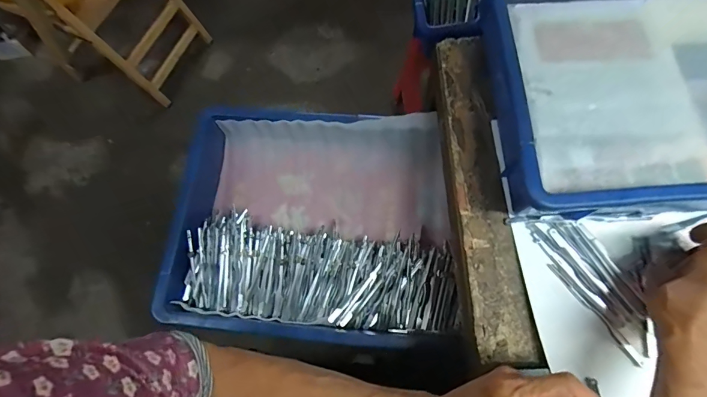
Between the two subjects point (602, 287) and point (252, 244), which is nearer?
point (602, 287)

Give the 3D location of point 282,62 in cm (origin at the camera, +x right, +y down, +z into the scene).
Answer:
(-25.3, -48.6, 132.6)

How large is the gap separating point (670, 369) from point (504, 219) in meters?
0.157

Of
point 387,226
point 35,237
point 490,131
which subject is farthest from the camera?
point 35,237

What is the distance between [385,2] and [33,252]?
1529 mm

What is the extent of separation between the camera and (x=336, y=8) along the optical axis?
126.1cm

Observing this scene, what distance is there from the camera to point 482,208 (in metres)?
0.357

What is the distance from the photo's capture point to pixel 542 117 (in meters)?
0.376

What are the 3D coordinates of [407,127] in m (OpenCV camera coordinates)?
(0.073, -0.095, 0.499)

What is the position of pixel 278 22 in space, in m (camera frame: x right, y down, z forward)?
(-0.253, -0.592, 1.250)

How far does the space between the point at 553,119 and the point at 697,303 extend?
7.80 inches

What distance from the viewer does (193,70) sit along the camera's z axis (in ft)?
4.311

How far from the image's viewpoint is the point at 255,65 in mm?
1312

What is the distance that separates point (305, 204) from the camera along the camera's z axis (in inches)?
21.60

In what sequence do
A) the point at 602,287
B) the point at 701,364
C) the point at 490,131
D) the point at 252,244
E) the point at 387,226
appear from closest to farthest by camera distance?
the point at 701,364
the point at 602,287
the point at 490,131
the point at 252,244
the point at 387,226

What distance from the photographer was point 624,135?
1.225ft

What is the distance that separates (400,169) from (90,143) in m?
1.264

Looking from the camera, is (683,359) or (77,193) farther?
(77,193)

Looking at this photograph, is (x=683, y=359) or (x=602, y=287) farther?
(x=602, y=287)

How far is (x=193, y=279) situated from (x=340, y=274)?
0.632ft

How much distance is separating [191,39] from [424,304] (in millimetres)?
1224

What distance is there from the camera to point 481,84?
0.402 meters

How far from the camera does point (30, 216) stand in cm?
133.2
